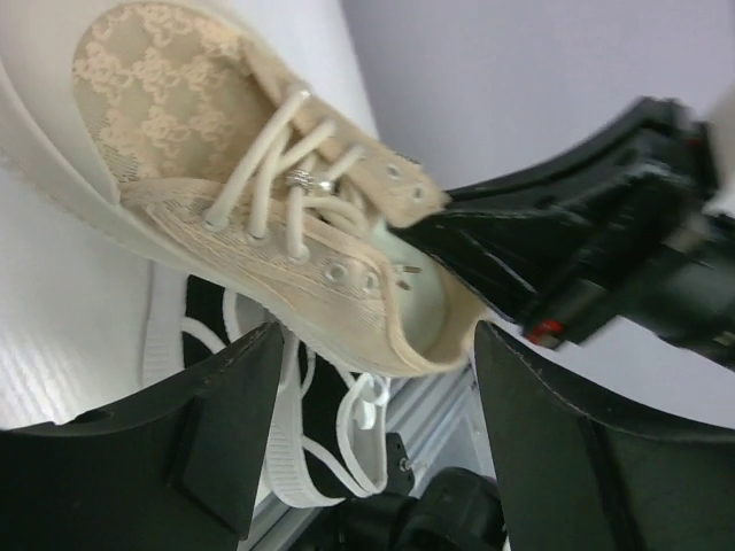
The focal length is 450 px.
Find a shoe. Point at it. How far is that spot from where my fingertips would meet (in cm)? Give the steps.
Where the fingertips would meet: at (376, 334), depth: about 14.9 cm
Shoe: at (159, 121), depth: about 14.2 cm
Ahead = object depth - fingertip depth = 14.2 - 14.9 = -0.7 cm
Right of the fingertips: about -6.9 cm
Down from the fingertips: about -6.8 cm
Total distance = sqrt(ahead^2 + right^2 + down^2) = sqrt((-0.7)^2 + (-6.9)^2 + (-6.8)^2) = 9.7 cm
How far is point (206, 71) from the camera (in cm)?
14.8
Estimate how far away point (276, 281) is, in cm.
16.5
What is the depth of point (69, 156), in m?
0.142
